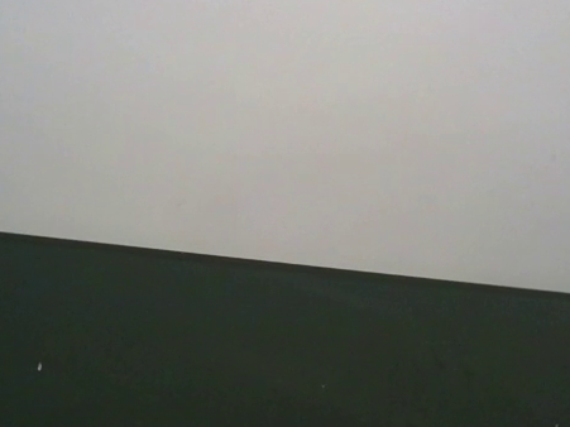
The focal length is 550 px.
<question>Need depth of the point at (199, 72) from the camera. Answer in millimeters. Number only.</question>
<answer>577</answer>
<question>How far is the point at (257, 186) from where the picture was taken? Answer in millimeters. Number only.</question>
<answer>658</answer>
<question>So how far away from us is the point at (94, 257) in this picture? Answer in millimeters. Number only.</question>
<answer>632</answer>
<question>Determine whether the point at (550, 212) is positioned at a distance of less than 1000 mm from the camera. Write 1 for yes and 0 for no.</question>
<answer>1</answer>
